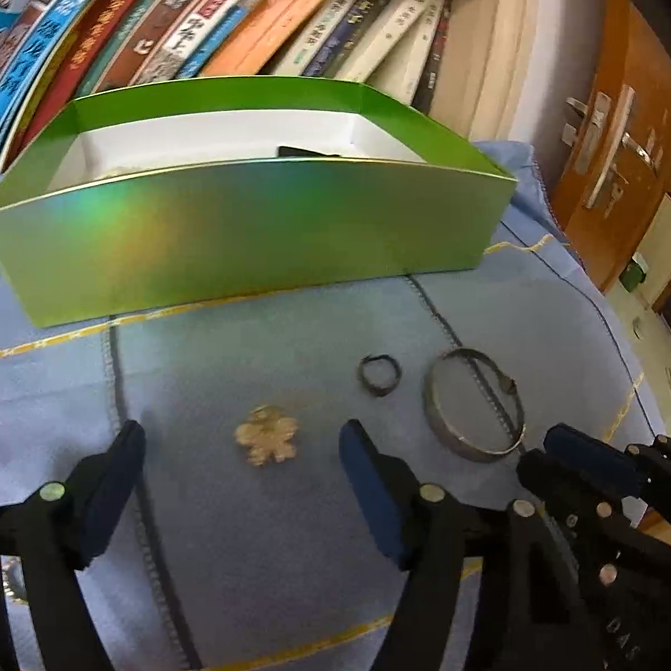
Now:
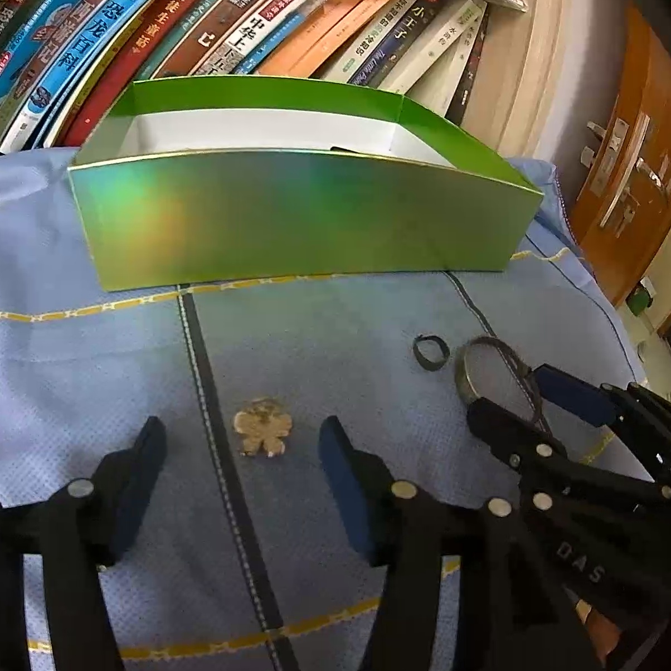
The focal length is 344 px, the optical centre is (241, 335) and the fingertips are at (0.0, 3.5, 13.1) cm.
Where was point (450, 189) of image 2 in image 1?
[416, 185]
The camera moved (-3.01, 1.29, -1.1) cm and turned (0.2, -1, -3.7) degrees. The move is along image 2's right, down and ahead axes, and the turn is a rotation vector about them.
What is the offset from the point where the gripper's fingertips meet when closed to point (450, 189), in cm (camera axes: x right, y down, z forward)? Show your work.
Same point in image 1: (416, 185)
Lens distortion: too large to triangulate
Depth by eye ≈ 13.9 cm
Right of the camera ≈ 10.6 cm
Down from the camera ≈ -7.4 cm
From the fingertips = (right, down, depth) - fingertips = (10.6, -7.4, 13.9) - (0.0, 3.5, 13.1) = (10.6, -10.9, 0.8) cm
Between the fingers? no
